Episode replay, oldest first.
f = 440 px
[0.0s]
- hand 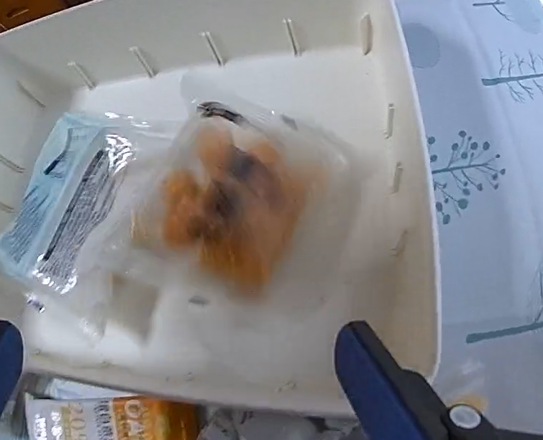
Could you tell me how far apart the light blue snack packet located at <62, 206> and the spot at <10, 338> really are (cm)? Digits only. 19.0
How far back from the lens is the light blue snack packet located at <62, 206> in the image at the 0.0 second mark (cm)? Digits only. 26.7
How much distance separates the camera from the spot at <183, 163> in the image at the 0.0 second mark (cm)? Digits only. 25.7
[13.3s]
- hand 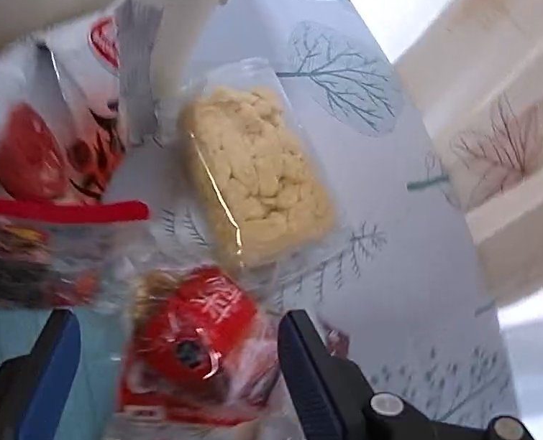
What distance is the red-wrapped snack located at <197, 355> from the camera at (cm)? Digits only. 13.7
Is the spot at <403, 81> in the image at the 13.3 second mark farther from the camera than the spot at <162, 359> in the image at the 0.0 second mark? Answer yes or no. Yes.
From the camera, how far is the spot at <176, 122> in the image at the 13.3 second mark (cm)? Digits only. 20.7
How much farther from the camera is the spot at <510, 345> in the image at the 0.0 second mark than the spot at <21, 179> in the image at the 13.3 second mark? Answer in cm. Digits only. 10.5
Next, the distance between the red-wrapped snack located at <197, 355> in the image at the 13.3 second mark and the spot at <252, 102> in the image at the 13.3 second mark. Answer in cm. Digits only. 12.4
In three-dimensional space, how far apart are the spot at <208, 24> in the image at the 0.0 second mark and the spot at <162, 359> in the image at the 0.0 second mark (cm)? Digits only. 22.9
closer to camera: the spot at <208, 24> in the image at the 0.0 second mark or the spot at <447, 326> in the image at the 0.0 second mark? spot at <447, 326> in the image at the 0.0 second mark
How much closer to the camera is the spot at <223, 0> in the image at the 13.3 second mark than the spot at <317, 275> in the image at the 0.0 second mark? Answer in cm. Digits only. 9.7
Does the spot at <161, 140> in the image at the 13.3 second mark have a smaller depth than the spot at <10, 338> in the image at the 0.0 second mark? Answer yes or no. No.
